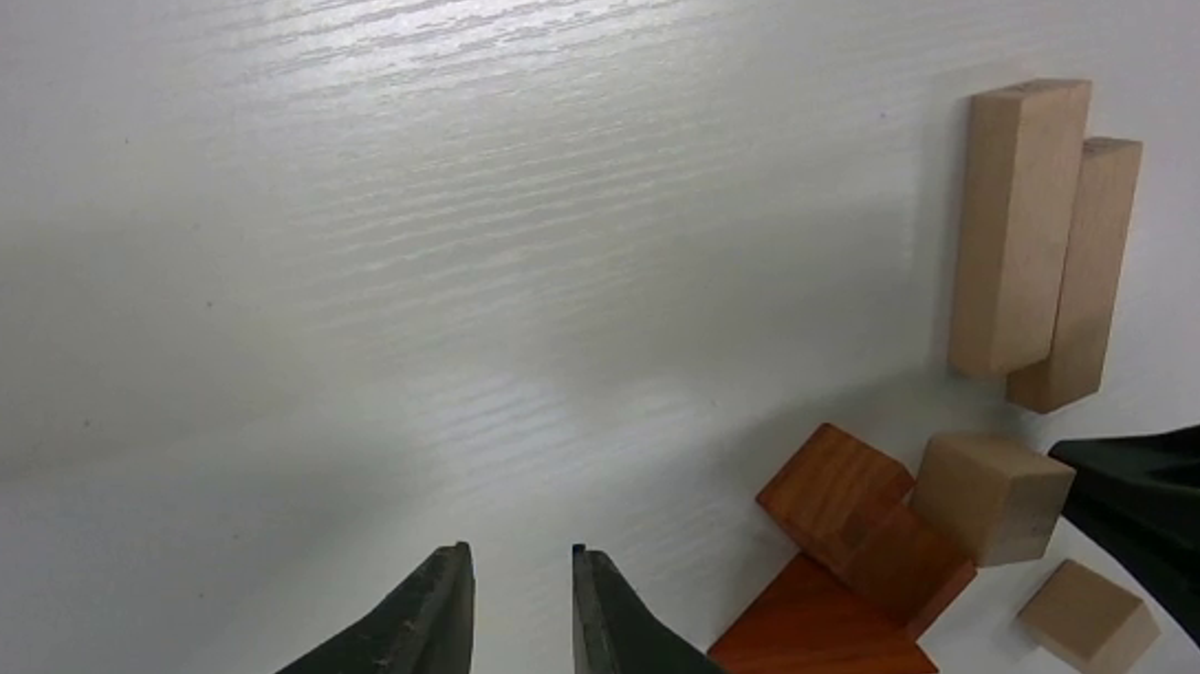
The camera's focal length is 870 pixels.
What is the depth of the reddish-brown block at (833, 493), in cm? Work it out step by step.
Physical size ~ 3.2 cm
Edge pixels: (794, 540), (873, 448)
Size in the image = sqrt((873 - 794)**2 + (540 - 448)**2) = 121 px
Distance = focal length * physical size / size in the image = 870 * 3.2 / 121 = 23.0 cm
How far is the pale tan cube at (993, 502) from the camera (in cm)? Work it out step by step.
Physical size ~ 4.1 cm
Edge pixels: (921, 472), (1054, 527)
Size in the image = sqrt((1054 - 921)**2 + (527 - 472)**2) = 144 px
Distance = focal length * physical size / size in the image = 870 * 4.1 / 144 = 24.8 cm
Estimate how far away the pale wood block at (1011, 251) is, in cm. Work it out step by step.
Physical size ~ 7.6 cm
Edge pixels: (995, 376), (1033, 81)
Size in the image = sqrt((1033 - 995)**2 + (376 - 81)**2) = 297 px
Distance = focal length * physical size / size in the image = 870 * 7.6 / 297 = 22.3 cm
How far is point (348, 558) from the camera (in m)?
0.19
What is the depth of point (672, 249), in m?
0.20
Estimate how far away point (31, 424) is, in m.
0.15
